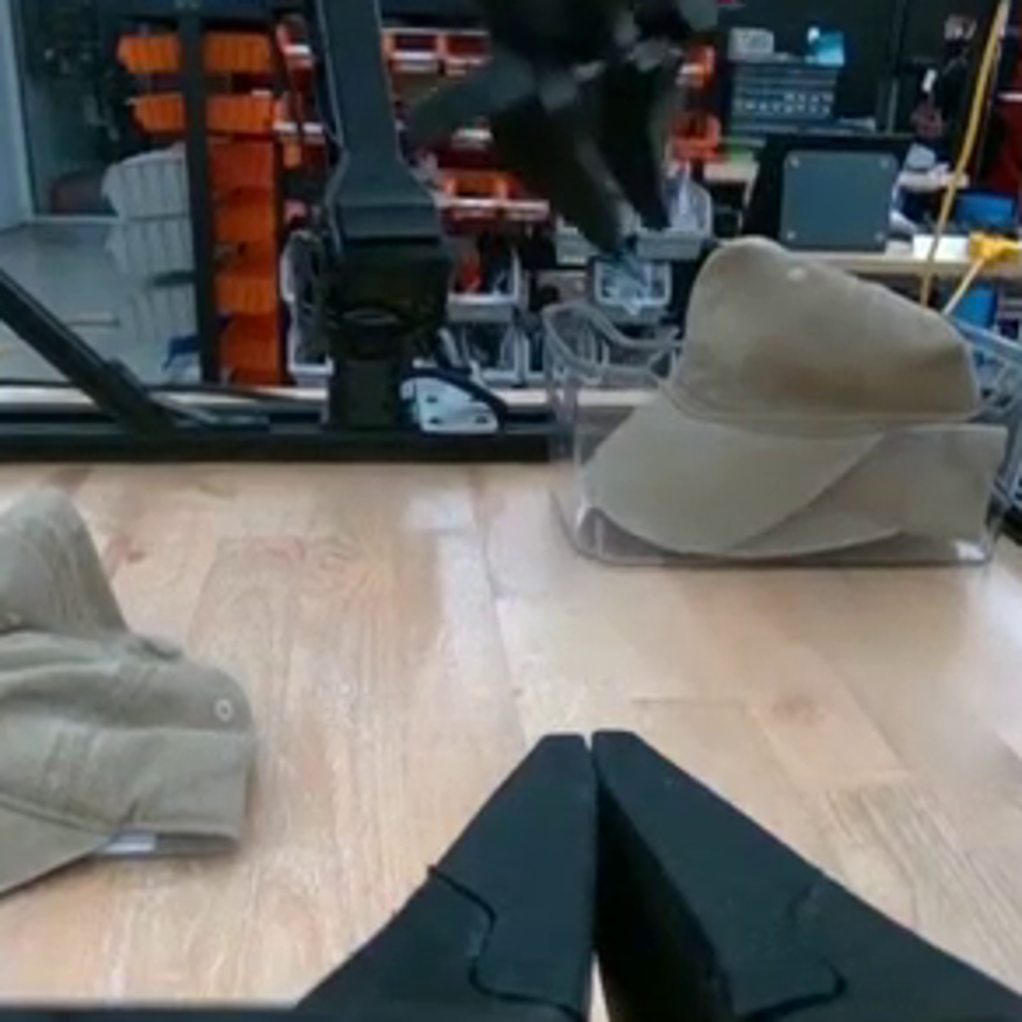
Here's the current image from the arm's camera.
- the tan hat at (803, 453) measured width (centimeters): 17.9
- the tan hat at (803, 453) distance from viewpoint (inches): 22.2
